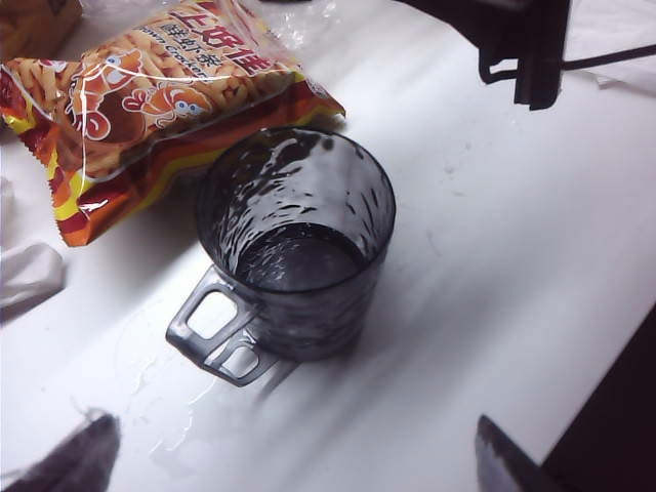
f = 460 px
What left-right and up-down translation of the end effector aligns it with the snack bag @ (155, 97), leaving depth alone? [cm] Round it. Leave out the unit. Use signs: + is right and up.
(-9, 3)

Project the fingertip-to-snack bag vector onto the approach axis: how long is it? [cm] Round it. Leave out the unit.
18

